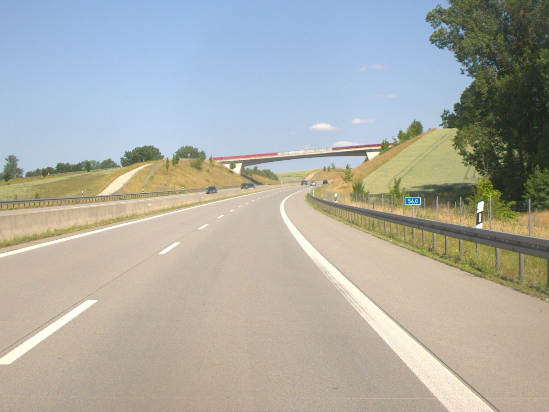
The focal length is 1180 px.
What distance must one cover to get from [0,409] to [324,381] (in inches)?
103

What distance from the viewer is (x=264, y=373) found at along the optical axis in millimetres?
9867

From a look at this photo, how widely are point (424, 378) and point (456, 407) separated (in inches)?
49.2

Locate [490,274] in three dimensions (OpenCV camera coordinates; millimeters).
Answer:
(3879, 1217, 21210)

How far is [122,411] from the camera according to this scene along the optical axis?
26.6 feet

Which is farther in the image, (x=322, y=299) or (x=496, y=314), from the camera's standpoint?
(x=322, y=299)

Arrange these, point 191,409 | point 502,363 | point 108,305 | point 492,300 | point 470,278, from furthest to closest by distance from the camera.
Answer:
1. point 470,278
2. point 492,300
3. point 108,305
4. point 502,363
5. point 191,409

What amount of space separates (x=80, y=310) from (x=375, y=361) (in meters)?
5.33

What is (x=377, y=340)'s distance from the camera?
1214 centimetres

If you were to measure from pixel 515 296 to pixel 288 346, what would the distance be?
6.69 meters

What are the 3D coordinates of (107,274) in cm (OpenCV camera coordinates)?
(-297, 122, 2096)

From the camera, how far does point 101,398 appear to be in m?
8.57

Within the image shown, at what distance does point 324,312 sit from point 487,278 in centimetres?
658

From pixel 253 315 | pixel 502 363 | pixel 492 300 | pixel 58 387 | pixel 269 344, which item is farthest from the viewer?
pixel 492 300

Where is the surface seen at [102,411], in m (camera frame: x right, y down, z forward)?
(-1.19, 1.41, 8.11)

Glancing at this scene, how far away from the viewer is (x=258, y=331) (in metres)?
12.7

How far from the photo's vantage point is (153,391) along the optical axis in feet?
29.5

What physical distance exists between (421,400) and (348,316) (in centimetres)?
574

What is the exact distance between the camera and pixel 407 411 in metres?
8.22

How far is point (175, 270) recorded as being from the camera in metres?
22.0

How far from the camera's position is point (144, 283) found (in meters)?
19.1

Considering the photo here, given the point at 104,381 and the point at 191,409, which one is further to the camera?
the point at 104,381

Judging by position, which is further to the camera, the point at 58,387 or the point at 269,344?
the point at 269,344
